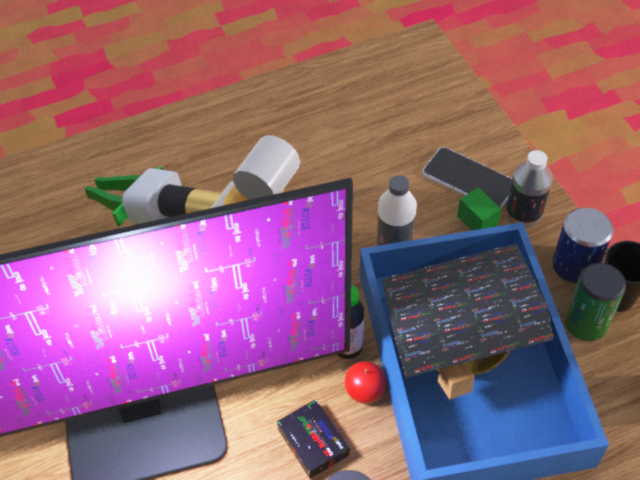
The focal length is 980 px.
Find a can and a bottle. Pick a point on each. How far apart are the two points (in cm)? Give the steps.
Can: pixel (594, 301), depth ≈ 139.7 cm
Bottle: pixel (529, 190), depth ≈ 153.6 cm
Difference in the image plane ≈ 17.7 cm
Depth difference = 153.6 - 139.7 = 13.9 cm
Total distance = √(difference in the image plane² + depth difference²) = √(17.7² + 13.9²) = 22.5 cm
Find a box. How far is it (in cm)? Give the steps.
Position in the image: (313, 438)
Edge pixels: (295, 410), (331, 465)
Size in the image = √((331 - 295)² + (465 - 410)²) = 66 px
True size ≈ 9.5 cm
Distance = focal length · true size / size in the image = 980 · 9.5 / 66 = 141.1 cm
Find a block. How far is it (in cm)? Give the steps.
Position in the image: (456, 380)
Edge pixels: (441, 385), (473, 374)
Size in the image = √((473 - 441)² + (385 - 374)²) = 34 px
True size ≈ 4.9 cm
Distance = focal length · true size / size in the image = 980 · 4.9 / 34 = 141.2 cm
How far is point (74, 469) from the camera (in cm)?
136.8
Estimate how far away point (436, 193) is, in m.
1.66
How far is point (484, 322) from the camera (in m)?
1.29
